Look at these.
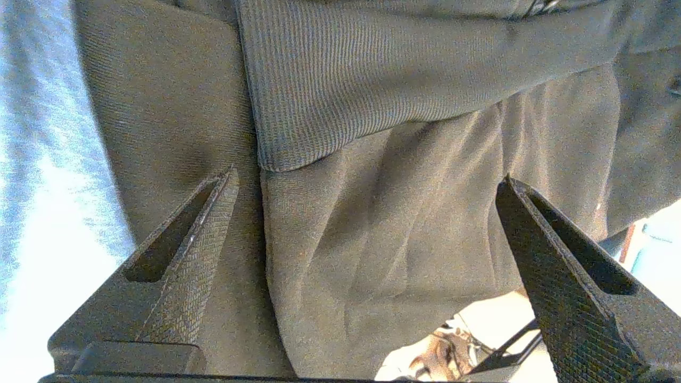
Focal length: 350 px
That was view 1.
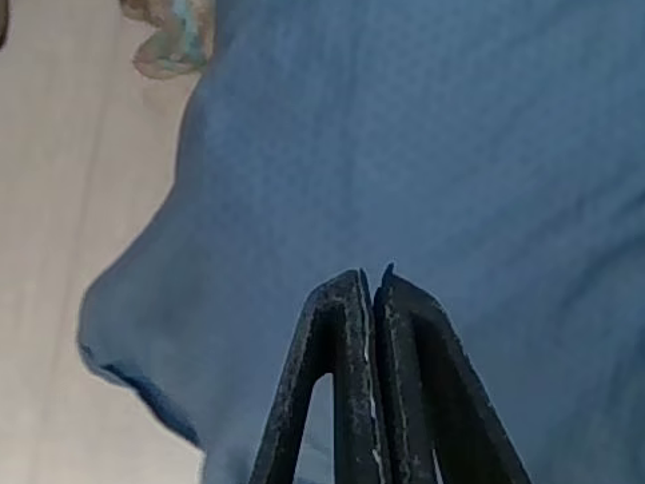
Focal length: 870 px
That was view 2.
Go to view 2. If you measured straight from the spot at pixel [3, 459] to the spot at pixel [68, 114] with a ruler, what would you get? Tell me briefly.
Roughly 0.515 m in a straight line.
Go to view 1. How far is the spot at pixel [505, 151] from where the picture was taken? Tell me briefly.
Roughly 0.244 m.
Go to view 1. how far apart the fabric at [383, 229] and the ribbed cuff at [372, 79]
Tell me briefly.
Just about 0.078 m.
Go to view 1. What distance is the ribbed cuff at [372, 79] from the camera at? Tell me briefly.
Around 0.152 m.
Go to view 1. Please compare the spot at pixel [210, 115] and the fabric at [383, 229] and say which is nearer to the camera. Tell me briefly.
I'd say the spot at pixel [210, 115].
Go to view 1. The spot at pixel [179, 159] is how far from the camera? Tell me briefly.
Close to 0.131 m.
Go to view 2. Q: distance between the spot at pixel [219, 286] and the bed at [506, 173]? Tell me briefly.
Looks like 0.129 m.
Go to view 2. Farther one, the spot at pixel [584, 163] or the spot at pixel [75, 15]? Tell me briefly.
Looks like the spot at pixel [75, 15].
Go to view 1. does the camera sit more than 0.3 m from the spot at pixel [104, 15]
Nope
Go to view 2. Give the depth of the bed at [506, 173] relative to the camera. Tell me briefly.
About 0.352 m.
